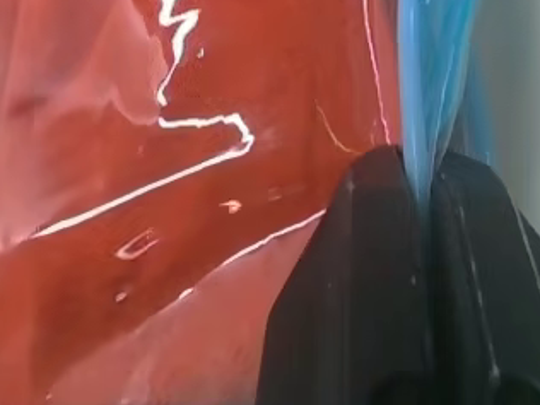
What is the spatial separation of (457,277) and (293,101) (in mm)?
53

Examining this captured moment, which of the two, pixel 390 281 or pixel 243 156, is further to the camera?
pixel 243 156

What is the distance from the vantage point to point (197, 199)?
0.116 m

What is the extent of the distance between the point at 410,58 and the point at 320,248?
0.030 metres

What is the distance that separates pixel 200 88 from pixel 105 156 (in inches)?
0.87

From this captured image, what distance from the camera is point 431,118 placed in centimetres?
8.4

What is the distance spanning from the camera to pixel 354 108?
110 millimetres

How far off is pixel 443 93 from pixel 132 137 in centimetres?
6.0

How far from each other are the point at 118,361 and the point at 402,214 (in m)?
0.062

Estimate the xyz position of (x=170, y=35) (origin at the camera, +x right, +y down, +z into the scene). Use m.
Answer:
(-0.018, -0.030, 0.121)

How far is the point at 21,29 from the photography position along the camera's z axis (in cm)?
13.3

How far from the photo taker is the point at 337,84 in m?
0.111

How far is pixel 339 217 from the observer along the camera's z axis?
0.243 feet

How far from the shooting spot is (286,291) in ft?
0.229

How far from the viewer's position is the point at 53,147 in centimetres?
13.0

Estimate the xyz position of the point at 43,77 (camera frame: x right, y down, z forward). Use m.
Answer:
(-0.042, -0.024, 0.131)

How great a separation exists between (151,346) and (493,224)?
0.209 feet

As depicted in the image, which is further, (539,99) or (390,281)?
(539,99)

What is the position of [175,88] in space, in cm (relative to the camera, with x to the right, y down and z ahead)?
(-1.6, -2.0, 11.9)

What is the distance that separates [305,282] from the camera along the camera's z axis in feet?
0.226

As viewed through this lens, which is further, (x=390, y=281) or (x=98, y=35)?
(x=98, y=35)
